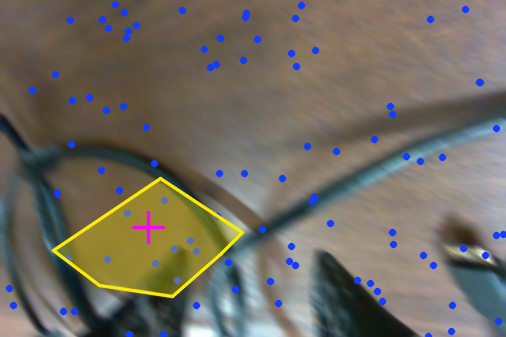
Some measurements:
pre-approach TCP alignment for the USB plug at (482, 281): 3 inches right, then 1 inch down
